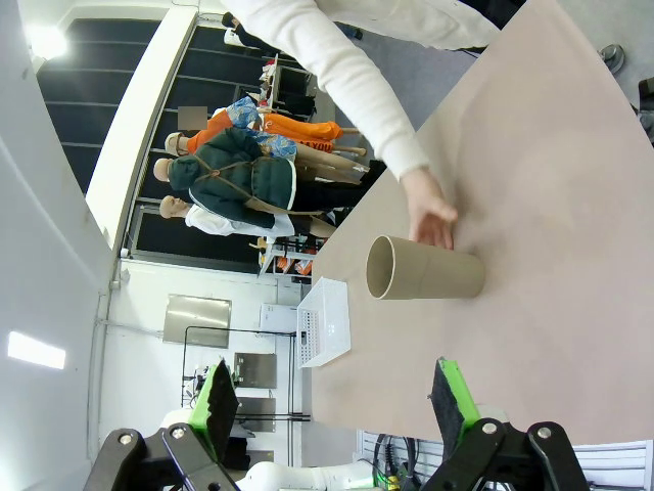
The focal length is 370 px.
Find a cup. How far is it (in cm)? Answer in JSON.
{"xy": [424, 268], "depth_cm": 46.4}
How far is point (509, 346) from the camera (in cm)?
43.9
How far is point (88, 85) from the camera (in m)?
4.002
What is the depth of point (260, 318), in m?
4.358
